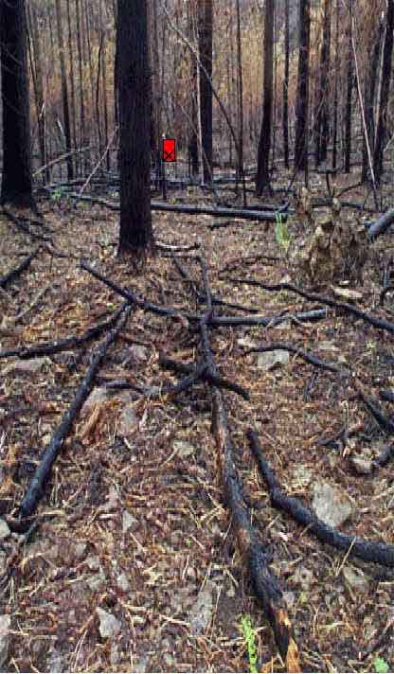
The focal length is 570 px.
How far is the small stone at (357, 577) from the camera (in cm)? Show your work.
Endpoints: (344, 579), (367, 579)
Real size: about 8.3 cm
Apparent size = 367 - 344 = 23 px
Distance from the camera = focal length * real size / apparent size = 570 * 8.3 / 23 = 205.7 cm
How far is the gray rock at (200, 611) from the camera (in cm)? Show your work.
Endpoints: (206, 581), (198, 635)
Real size: about 18.2 cm
Apparent size = sqrt((206 - 198)^2 + (635 - 581)^2) = 55 px
Distance from the camera = focal length * real size / apparent size = 570 * 18.2 / 55 = 188.6 cm
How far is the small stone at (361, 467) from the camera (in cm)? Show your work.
Endpoints: (350, 465), (372, 465)
Real size: about 9.6 cm
Apparent size = 372 - 350 = 22 px
Distance from the camera = focal length * real size / apparent size = 570 * 9.6 / 22 = 248.7 cm
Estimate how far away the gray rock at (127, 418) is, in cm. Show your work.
Endpoints: (130, 403), (126, 436)
Real size: about 15.6 cm
Apparent size = sqrt((130 - 126)^2 + (436 - 403)^2) = 33 px
Distance from the camera = focal length * real size / apparent size = 570 * 15.6 / 33 = 269.5 cm
